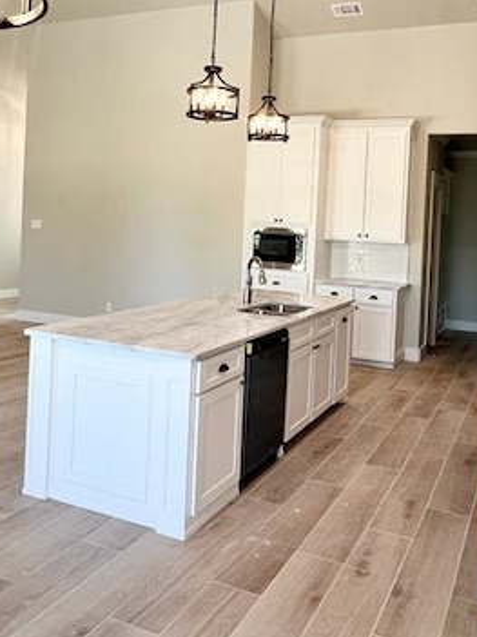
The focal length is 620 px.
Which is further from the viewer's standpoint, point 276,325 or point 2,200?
point 2,200

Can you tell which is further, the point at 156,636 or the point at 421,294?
the point at 421,294

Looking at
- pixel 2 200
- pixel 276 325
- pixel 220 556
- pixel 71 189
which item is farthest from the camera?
pixel 2 200

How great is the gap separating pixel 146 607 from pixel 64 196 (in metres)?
6.18

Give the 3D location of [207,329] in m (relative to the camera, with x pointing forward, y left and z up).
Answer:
(3.27, 0.15, -0.02)

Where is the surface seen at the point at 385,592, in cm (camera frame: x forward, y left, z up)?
(264, -59, -105)

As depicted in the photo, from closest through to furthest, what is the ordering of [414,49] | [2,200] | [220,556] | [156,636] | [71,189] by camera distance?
[156,636] < [220,556] < [414,49] < [71,189] < [2,200]

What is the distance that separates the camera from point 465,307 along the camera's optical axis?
888 cm

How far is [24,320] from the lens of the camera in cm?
812

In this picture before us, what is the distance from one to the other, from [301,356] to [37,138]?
5.54 meters

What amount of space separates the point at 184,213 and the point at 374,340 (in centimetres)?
254

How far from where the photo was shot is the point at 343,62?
21.3 ft

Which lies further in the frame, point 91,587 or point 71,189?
point 71,189

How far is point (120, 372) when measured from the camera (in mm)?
2956

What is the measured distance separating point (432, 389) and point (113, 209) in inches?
165

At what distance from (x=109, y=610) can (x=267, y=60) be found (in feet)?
19.2

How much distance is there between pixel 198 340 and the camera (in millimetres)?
2989

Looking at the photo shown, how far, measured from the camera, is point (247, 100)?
21.3 feet

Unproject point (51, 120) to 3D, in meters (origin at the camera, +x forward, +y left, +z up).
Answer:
(7.77, 2.38, 2.59)

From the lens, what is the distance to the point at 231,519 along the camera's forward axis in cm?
319

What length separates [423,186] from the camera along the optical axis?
21.2 ft

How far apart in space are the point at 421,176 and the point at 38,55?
5.04 metres

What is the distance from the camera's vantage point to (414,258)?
6597 mm
